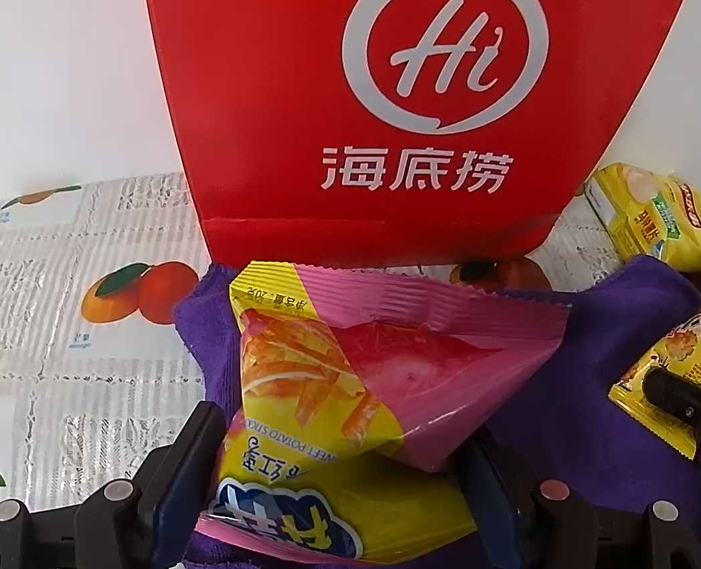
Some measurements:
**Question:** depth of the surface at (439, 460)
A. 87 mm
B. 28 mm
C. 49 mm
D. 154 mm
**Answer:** A. 87 mm

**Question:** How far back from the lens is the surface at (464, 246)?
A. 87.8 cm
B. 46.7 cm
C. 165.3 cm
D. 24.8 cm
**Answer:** D. 24.8 cm

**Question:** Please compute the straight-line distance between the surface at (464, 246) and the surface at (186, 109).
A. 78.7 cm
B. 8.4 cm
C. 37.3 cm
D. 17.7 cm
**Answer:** D. 17.7 cm

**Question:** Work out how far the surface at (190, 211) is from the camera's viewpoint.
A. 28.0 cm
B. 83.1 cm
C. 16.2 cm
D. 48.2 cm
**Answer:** A. 28.0 cm

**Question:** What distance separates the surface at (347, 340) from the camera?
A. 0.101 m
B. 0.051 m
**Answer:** A. 0.101 m

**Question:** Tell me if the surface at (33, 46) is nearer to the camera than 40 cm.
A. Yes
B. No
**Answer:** A. Yes

